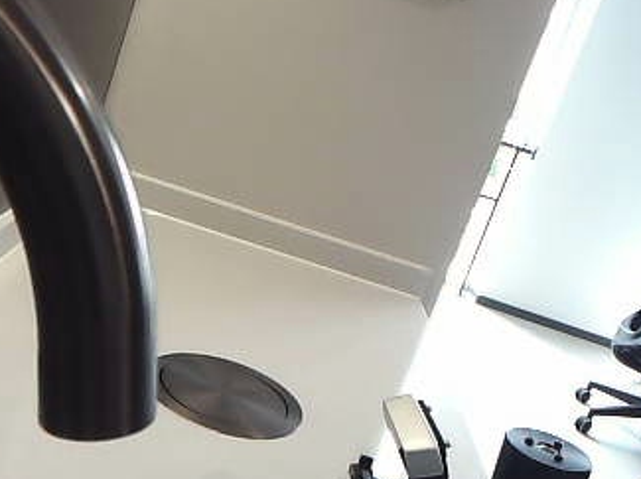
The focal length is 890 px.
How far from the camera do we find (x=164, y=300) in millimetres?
1079

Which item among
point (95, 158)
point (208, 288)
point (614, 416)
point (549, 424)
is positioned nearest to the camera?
point (95, 158)

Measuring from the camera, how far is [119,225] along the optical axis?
6.79 inches

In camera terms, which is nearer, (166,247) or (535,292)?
(166,247)

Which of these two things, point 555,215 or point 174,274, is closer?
point 174,274

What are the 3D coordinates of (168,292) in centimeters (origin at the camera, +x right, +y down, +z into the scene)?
(-18.8, 6.6, 110.5)

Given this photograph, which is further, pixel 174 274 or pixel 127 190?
pixel 174 274

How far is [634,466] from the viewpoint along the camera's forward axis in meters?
3.06

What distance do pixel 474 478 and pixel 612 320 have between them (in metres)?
3.12

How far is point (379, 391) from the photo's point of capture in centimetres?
103.3

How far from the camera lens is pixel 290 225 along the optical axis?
140.5 cm

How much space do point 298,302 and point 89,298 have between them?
1.06 metres

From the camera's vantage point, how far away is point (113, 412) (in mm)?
175

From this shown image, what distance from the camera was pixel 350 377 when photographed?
3.419 feet

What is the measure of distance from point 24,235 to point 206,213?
123.3cm

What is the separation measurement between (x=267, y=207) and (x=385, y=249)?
0.20m

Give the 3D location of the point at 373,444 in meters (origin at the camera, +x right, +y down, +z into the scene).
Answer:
(0.053, 0.205, 0.904)

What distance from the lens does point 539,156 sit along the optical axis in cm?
365.1

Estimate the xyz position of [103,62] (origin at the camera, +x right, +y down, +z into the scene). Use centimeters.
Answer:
(-30.8, -25.2, 125.8)

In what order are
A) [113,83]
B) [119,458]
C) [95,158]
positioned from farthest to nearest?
[113,83] → [119,458] → [95,158]

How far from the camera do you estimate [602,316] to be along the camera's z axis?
3.83 metres

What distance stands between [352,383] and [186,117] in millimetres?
541

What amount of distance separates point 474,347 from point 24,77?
3423 millimetres
